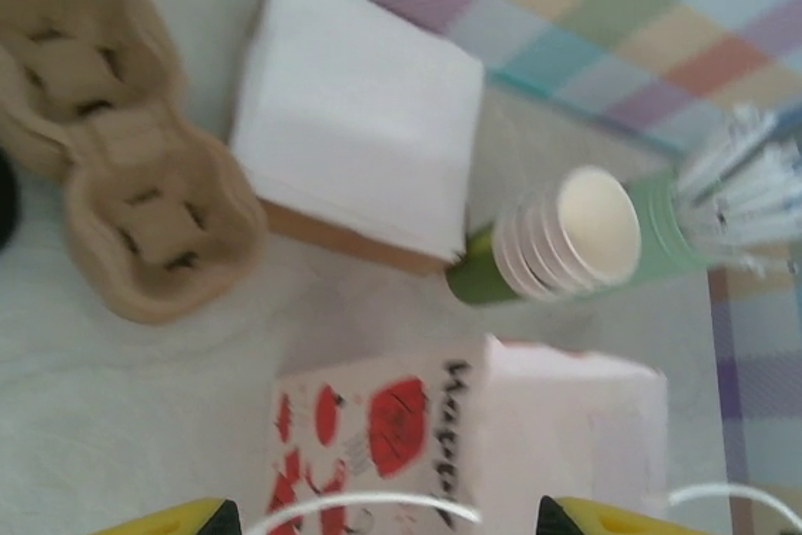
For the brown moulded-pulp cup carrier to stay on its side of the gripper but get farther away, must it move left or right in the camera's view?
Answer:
Left
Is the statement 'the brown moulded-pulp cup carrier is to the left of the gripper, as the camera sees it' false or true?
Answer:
True
